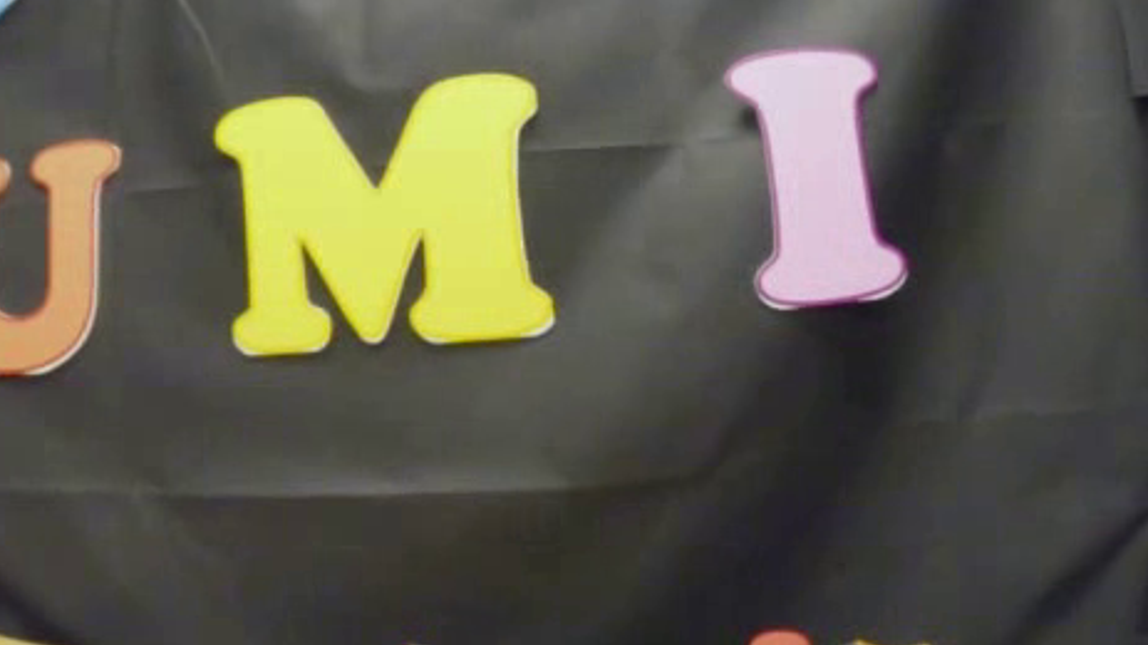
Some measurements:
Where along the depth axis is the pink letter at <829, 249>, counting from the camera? 81.2 cm
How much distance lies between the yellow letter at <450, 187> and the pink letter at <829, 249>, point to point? 39.3 cm
